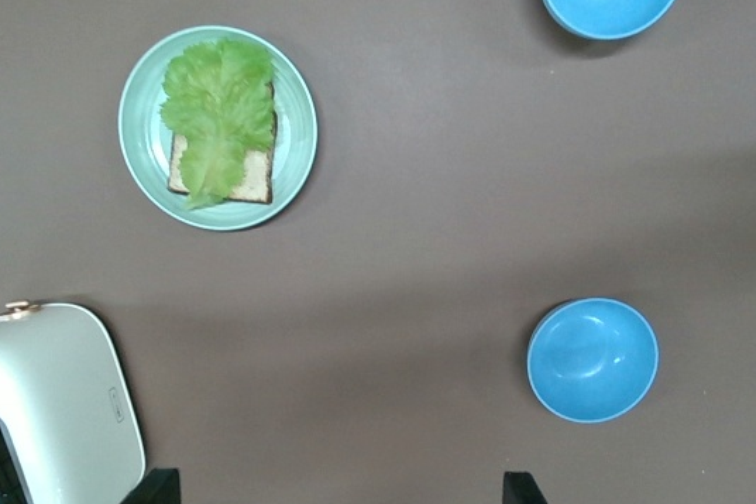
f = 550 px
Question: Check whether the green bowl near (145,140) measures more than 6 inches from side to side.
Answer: Yes

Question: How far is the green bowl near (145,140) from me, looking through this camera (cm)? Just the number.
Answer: 55.4

